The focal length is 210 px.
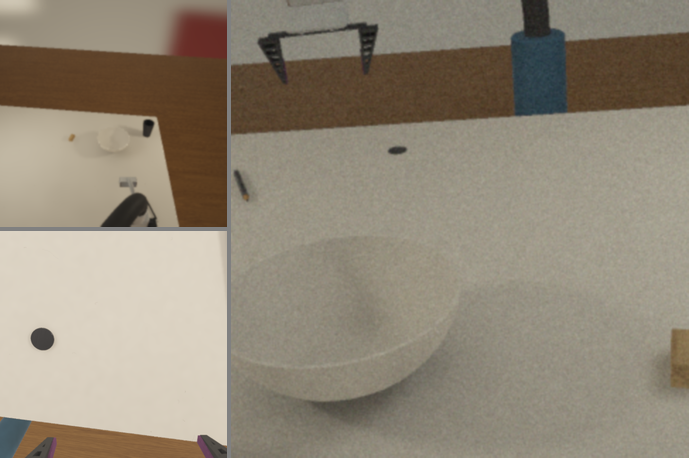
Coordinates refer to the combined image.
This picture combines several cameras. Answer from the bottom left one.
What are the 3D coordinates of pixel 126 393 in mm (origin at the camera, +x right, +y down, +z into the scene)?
(13, 52, 219)

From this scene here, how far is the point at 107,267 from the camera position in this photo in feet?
0.596

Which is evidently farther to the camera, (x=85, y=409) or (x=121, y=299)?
(x=85, y=409)

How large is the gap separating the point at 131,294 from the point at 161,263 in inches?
1.39

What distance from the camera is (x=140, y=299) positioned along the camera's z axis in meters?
0.191

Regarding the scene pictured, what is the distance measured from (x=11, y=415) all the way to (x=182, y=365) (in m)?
0.191

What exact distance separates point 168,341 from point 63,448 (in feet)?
4.679

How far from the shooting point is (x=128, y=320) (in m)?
0.196

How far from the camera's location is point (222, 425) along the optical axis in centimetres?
23.5

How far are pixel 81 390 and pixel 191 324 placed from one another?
0.417ft

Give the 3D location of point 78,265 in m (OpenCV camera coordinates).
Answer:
(-0.031, -0.069, 0.180)

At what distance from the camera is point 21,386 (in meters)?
0.213

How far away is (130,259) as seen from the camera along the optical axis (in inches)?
7.10

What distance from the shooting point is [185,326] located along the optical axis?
20.0 cm

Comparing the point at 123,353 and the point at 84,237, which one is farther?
the point at 123,353

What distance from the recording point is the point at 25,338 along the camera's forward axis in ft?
0.648

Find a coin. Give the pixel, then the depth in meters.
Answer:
(42,338), 0.196 meters
